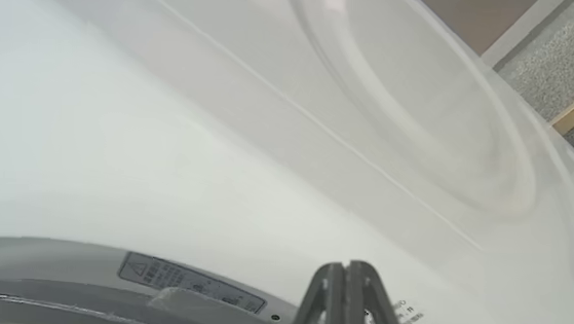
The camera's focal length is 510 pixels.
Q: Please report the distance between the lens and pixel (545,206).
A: 41.6 cm
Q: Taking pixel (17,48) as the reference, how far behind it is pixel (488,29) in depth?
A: 87.3 cm
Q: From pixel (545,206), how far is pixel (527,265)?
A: 12.2 cm
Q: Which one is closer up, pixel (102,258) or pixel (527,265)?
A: pixel (102,258)
